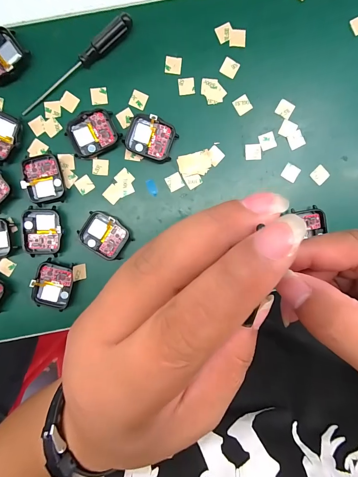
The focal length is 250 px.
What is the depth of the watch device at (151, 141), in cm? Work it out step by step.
Edges: (132, 120), (178, 138)
True size ~ 4.8 cm
Apparent size = sqrt((178 - 132)**2 + (138 - 120)**2) = 49 px
Depth = focal length * true size / apparent size = 250 * 4.8 / 49 = 24.5 cm
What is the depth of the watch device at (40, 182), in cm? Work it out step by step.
Edges: (40, 155), (40, 204)
True size ~ 4.8 cm
Apparent size = 204 - 155 = 49 px
Depth = focal length * true size / apparent size = 250 * 4.8 / 49 = 24.5 cm
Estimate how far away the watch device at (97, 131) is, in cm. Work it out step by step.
Edges: (66, 134), (111, 114)
True size ~ 4.7 cm
Apparent size = sqrt((111 - 66)**2 + (134 - 114)**2) = 49 px
Depth = focal length * true size / apparent size = 250 * 4.7 / 49 = 24.0 cm
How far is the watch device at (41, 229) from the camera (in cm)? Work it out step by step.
Edges: (42, 208), (42, 254)
True size ~ 4.5 cm
Apparent size = 254 - 208 = 46 px
Depth = focal length * true size / apparent size = 250 * 4.5 / 46 = 24.5 cm
